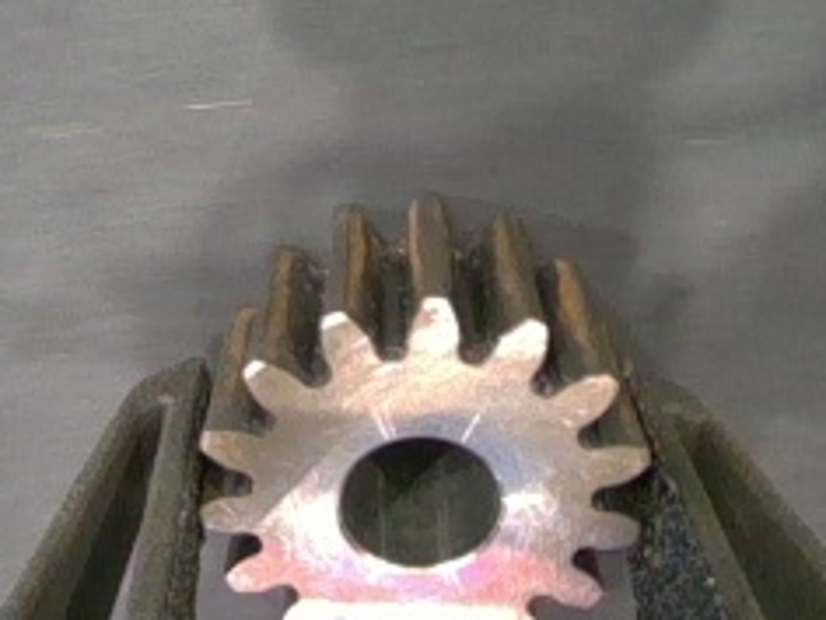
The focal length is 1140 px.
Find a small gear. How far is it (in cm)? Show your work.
Pixel: (418, 397)
Opposite edges: (204, 432), (642, 432)
Apparent span = 642 - 204 = 438 px
Actual span ≈ 4.1 cm
Depth = focal length × actual span / apparent span = 1140 × 4.1 / 438 = 10.7 cm
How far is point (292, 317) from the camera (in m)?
0.108
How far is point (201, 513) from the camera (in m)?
0.109
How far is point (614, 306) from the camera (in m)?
0.117
